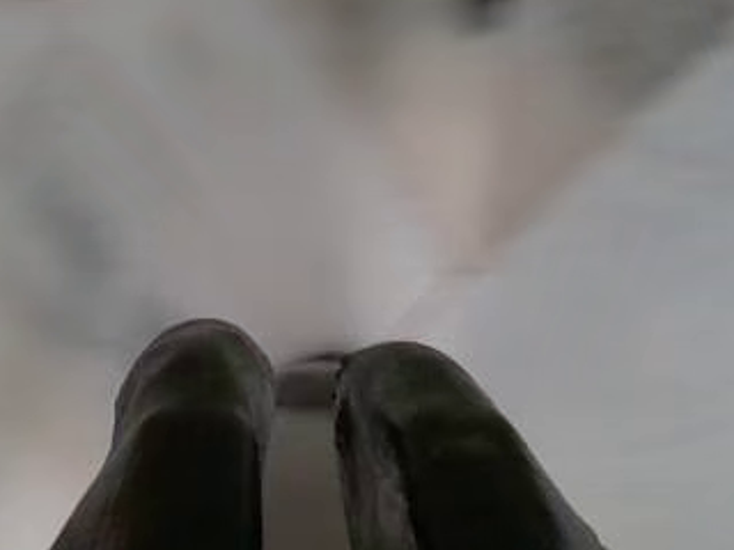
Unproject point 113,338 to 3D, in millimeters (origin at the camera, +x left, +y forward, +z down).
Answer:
(172, 606, 43)

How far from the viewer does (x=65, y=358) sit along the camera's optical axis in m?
0.603

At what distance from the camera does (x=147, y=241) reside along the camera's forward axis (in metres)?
0.599

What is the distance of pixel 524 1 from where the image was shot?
1.947 feet

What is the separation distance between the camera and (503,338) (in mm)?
633

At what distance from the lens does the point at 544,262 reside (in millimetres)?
628

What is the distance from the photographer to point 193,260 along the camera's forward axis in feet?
1.980

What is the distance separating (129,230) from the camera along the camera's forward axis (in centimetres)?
59.6

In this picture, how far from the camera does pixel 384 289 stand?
2.032 ft

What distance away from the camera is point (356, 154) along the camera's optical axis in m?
0.602
